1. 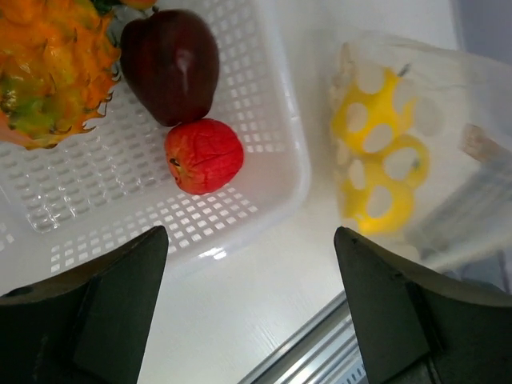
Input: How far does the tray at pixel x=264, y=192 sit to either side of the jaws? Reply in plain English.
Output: 0.7 centimeters to the right, roughly.
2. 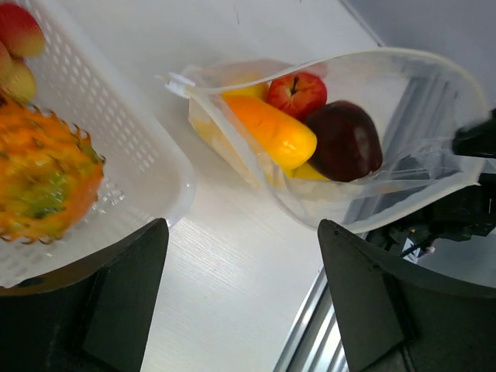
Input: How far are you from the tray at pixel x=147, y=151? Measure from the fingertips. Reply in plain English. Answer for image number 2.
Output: Around 15.1 centimeters to the tray at pixel x=147, y=151.
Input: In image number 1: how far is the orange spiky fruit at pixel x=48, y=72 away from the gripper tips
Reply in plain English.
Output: Looks like 14.3 centimeters.
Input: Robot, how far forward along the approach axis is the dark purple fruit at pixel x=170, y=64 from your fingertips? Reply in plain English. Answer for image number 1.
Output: It's 13.6 centimeters.
